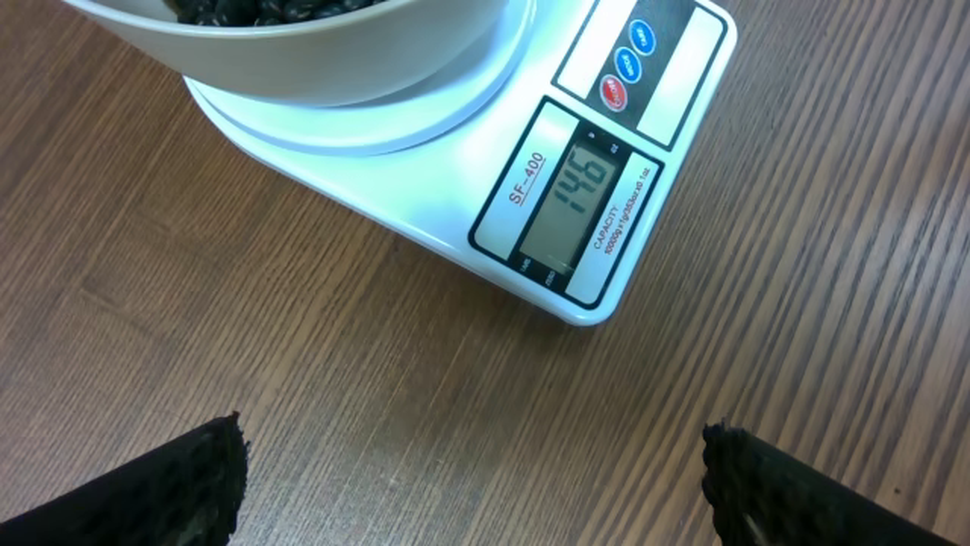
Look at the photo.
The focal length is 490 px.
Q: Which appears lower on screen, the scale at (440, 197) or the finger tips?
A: The finger tips are lower in the picture.
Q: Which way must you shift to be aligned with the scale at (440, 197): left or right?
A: Going by the photo, left.
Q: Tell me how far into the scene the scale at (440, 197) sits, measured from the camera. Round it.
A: Its depth is about 7 inches.
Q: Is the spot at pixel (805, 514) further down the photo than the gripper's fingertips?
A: Yes.
